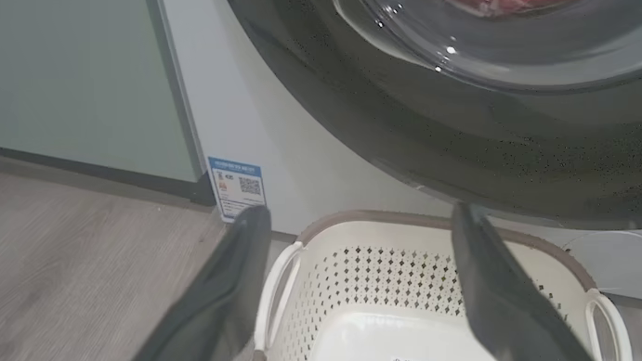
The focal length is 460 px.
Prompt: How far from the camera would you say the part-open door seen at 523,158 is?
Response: 0.388 metres

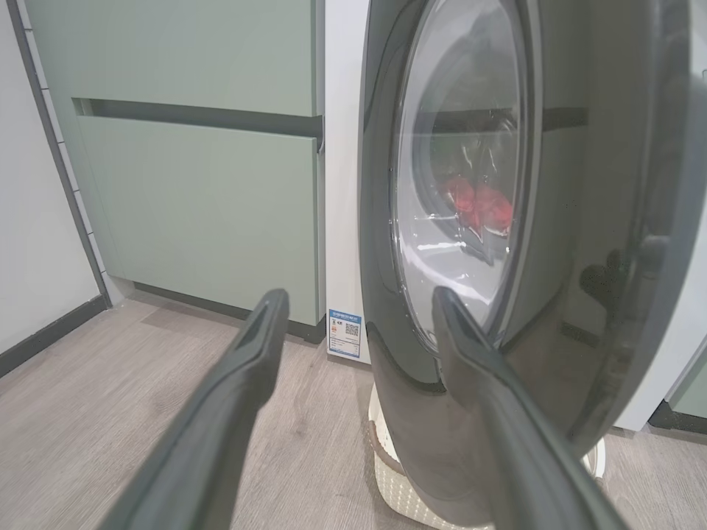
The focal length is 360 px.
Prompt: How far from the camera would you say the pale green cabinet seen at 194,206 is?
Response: 0.743 metres

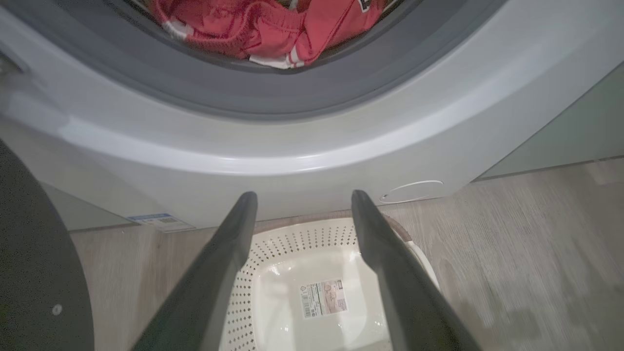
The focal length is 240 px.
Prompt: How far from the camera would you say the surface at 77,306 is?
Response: 0.192 metres

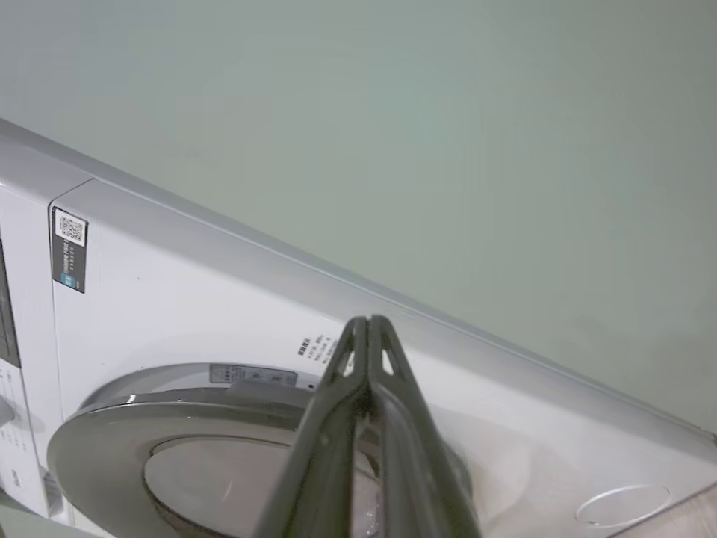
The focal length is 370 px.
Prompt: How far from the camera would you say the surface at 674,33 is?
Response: 0.200 metres

